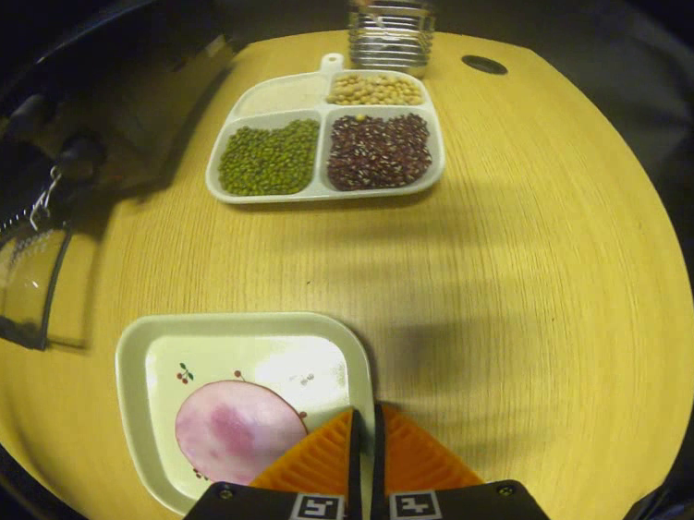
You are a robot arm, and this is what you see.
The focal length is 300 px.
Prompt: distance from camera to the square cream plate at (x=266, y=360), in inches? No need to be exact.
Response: About 6 inches

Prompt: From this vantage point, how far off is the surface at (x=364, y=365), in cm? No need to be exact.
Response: About 13 centimeters

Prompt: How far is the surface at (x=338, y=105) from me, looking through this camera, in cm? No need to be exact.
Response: About 19 centimeters

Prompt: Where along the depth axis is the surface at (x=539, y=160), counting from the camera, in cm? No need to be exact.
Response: About 19 centimeters

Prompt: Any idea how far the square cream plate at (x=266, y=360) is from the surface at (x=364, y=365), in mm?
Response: About 52 millimeters

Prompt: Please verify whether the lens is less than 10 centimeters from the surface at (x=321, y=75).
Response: No

